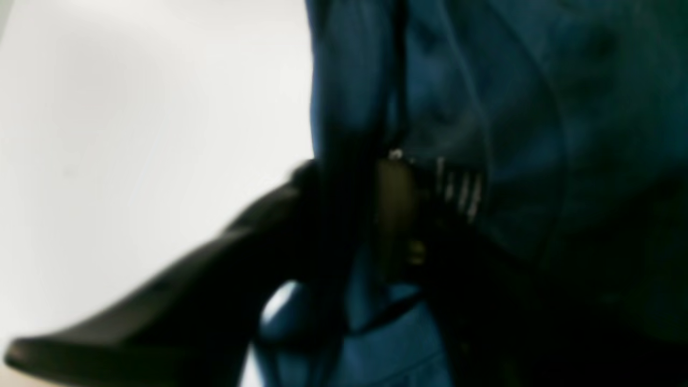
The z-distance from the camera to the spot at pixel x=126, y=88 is 6.3 inches.
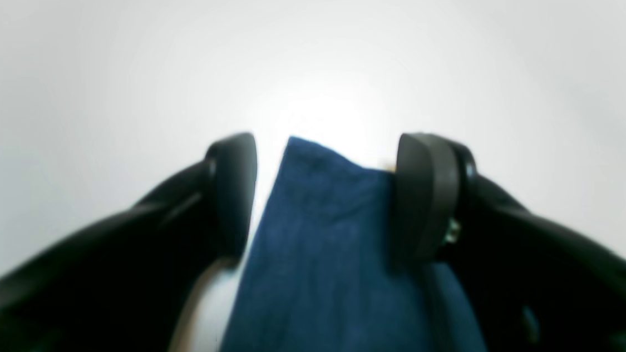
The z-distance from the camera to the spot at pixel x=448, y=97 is 5.6 inches.
